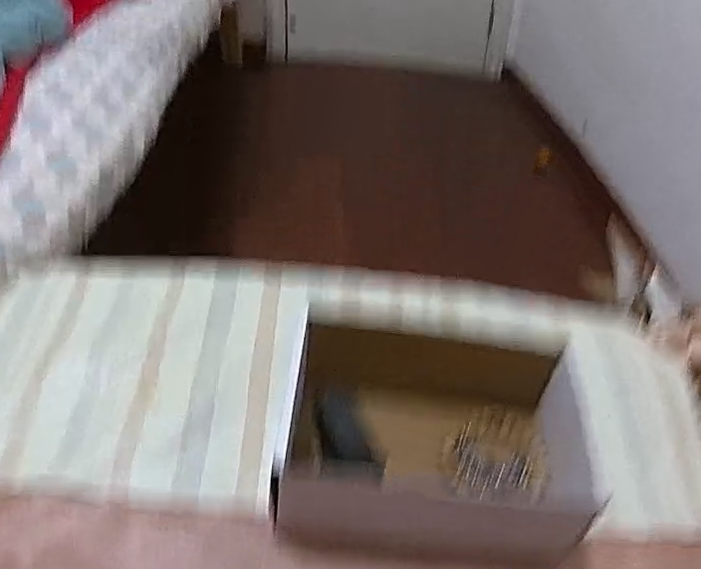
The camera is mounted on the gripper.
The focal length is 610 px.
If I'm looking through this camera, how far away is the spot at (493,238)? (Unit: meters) The spot at (493,238) sits about 1.443 meters away.
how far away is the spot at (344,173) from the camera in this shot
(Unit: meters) Maybe 1.598 meters.
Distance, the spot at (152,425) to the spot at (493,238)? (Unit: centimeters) Just about 118.3 centimeters.
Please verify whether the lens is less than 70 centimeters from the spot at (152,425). Yep.
